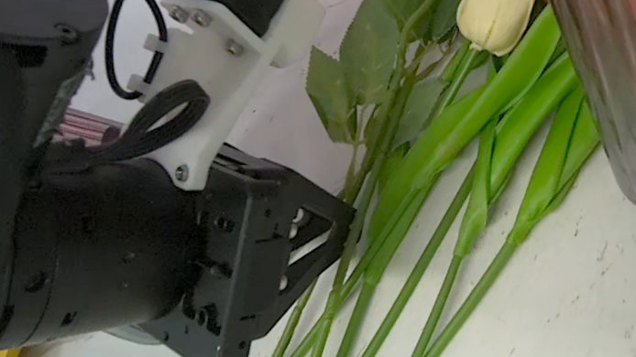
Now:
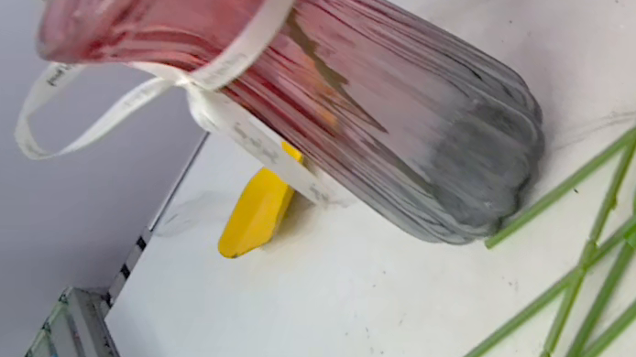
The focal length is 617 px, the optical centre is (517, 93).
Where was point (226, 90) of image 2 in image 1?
out of view
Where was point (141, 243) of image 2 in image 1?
out of view
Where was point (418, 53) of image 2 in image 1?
hidden
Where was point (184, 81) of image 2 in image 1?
out of view
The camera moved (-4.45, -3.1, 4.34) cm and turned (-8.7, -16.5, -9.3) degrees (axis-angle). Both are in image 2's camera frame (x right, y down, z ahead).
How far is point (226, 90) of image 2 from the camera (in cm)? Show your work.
Match in image 1: out of view, so can't triangulate
Depth by eye ≈ 24.9 cm
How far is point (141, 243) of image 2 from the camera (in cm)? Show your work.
Match in image 1: out of view, so can't triangulate
Depth by eye ≈ 64.6 cm
